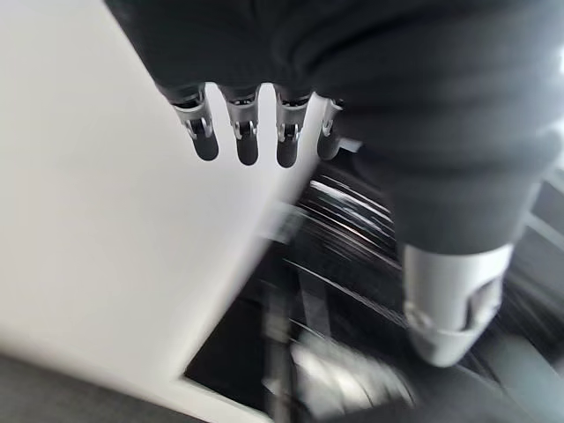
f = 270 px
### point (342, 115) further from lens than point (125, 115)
no

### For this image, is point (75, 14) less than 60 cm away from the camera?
yes

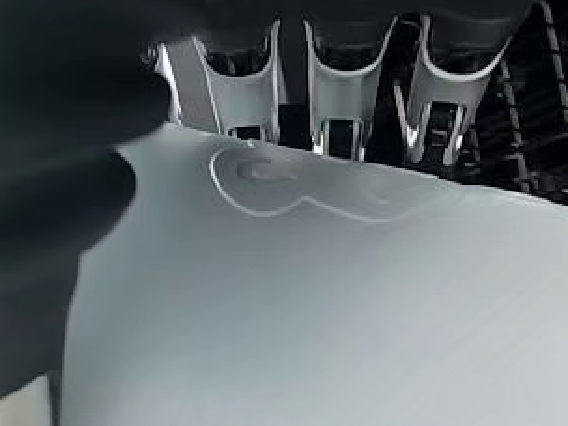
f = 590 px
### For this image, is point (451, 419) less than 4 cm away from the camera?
no

